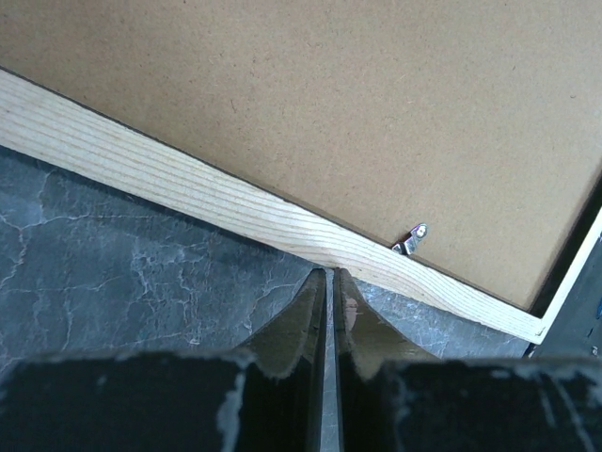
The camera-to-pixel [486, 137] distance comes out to 17.3 centimeters.
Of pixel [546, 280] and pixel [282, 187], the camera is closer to pixel [282, 187].
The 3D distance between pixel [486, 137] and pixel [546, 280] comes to 11.3 centimeters.
